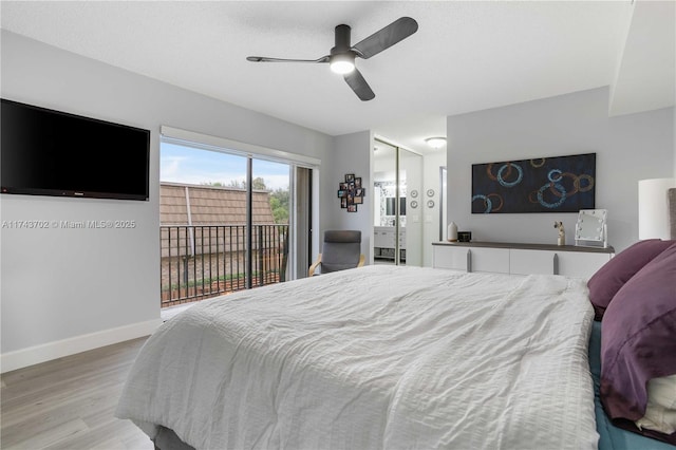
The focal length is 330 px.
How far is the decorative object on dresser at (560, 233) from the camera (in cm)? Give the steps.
Endpoints: (557, 221), (562, 245)
Actual size: about 26.5 cm
Apparent size = sqrt((562 - 557)^2 + (245 - 221)^2) = 25 px
Depth = focal length * actual size / apparent size = 330 * 26.5 / 25 = 349.8 cm
